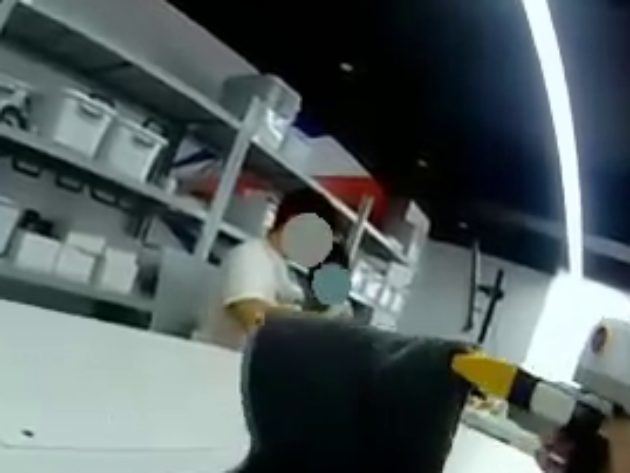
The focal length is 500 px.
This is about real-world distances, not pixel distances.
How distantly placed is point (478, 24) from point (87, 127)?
2.229 metres

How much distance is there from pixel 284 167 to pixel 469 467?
8.155ft

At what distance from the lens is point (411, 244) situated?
17.543ft

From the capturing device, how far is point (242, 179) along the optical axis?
3.700m

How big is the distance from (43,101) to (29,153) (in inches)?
22.61

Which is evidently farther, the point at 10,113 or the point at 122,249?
the point at 122,249

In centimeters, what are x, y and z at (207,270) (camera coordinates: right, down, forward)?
(-41.4, 12.8, 188.5)

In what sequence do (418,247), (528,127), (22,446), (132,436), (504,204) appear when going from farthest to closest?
(418,247) → (504,204) → (528,127) → (132,436) → (22,446)

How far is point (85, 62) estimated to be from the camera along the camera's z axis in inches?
89.72

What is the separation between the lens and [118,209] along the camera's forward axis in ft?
9.569

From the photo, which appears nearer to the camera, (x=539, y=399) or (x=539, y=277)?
(x=539, y=399)

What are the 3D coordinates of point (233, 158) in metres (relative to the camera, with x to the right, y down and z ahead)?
(-0.438, -0.445, 2.741)

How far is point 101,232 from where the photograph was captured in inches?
111.80

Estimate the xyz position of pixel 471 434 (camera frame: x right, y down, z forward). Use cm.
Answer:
(59.1, 66.2, 162.5)

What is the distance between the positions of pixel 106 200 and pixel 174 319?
1.392 meters

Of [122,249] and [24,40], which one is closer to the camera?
[24,40]

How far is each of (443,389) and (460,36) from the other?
9.817ft

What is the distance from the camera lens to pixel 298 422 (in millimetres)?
350

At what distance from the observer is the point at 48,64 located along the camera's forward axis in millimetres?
2311

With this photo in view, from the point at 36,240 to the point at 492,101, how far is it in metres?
3.102

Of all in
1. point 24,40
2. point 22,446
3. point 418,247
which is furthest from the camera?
point 418,247

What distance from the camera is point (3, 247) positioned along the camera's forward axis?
6.549ft

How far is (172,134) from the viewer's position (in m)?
3.128
